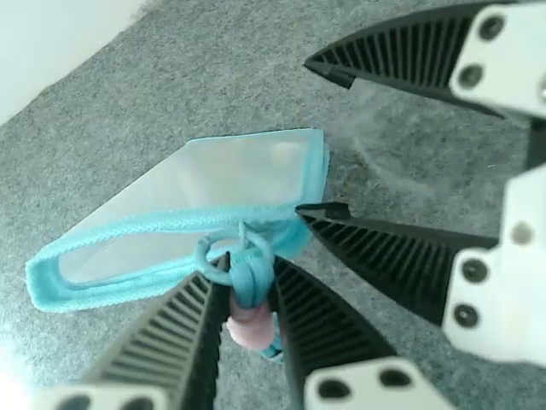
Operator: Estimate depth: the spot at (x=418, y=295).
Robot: 107 mm or so.
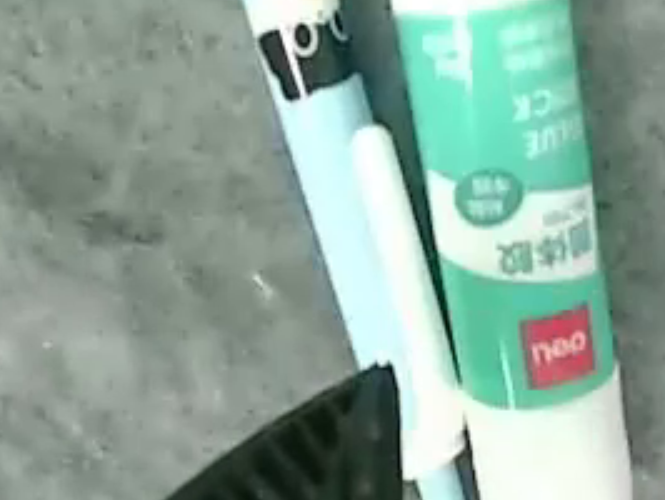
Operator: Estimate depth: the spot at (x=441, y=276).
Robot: 144 mm or so.
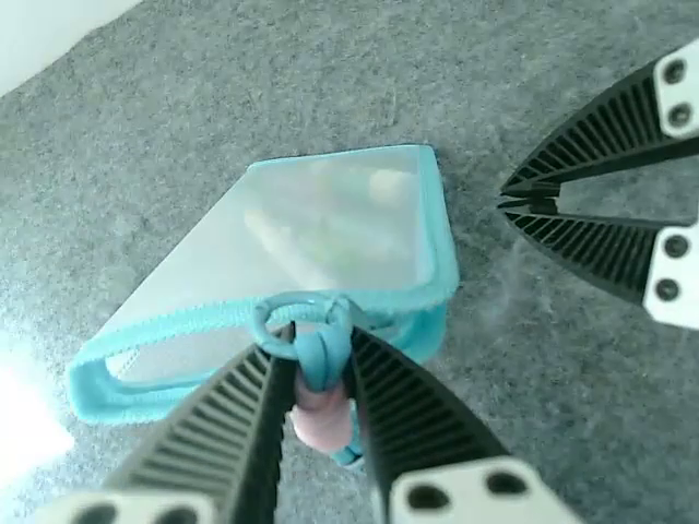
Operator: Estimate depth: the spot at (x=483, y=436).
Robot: 85 mm or so.
